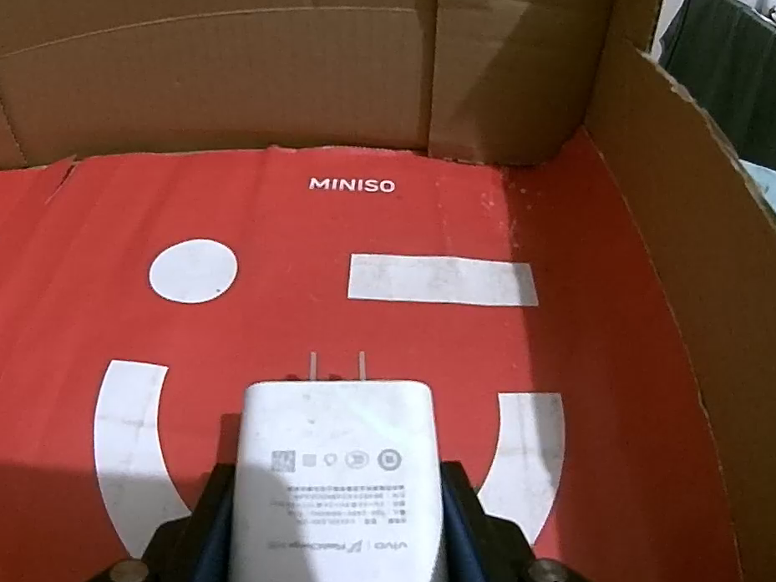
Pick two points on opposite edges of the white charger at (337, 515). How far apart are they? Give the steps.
True span ≈ 4.2 cm
Opposite edges: (233, 515), (443, 517)
Span in the image = √((443 − 233)² + (517 − 515)²) = 210 px
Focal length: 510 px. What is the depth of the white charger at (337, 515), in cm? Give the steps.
Depth = focal length × true span ÷ span in the image = 510 × 4.2 ÷ 210 = 10.2 cm
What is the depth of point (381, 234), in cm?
19.0
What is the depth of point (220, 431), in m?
0.14
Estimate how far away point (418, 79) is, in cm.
18.7
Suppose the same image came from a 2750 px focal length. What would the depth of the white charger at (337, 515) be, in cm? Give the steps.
Depth = focal length × true span ÷ span in the image = 2750 × 4.2 ÷ 210 = 55.0 cm
